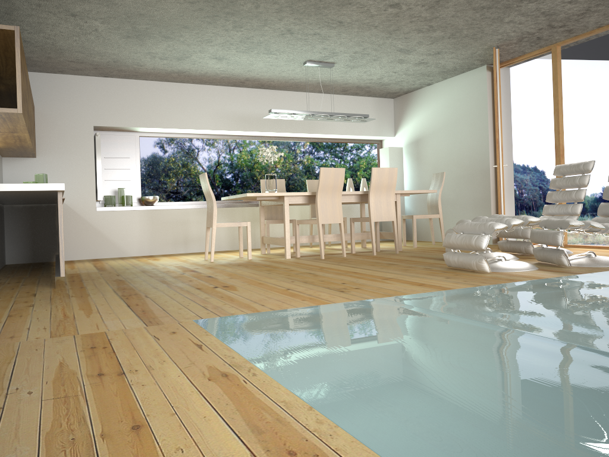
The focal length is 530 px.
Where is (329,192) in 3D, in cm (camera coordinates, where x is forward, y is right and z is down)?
(597, 28, -23)

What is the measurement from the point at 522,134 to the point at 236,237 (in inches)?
662

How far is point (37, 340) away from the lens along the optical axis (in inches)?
90.6

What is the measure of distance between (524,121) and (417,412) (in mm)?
21984

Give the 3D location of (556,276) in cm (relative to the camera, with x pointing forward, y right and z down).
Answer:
(379, 181, 46)

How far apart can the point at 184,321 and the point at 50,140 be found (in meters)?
5.24

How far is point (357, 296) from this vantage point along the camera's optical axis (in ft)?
10.5

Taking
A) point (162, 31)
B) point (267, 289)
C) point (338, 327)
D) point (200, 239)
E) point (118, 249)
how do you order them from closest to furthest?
point (338, 327), point (267, 289), point (162, 31), point (118, 249), point (200, 239)

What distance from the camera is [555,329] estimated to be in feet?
7.15

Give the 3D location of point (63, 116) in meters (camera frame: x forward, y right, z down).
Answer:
(6.93, -3.17, -1.26)

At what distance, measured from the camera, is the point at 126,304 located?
126 inches

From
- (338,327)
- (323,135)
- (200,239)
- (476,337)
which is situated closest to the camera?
(476,337)

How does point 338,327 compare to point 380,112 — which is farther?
point 380,112

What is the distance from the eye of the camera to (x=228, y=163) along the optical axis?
8316mm

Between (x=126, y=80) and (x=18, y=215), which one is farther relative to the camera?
(x=126, y=80)

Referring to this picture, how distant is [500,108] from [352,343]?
5.10m

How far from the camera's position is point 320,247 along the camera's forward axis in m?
5.87

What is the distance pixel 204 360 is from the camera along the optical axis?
1.89m

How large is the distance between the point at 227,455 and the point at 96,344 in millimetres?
1274

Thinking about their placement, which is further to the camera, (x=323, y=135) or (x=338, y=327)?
(x=323, y=135)

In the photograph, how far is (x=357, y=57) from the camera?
21.7 ft

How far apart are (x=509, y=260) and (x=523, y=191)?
60.0 feet

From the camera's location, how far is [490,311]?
8.52 ft
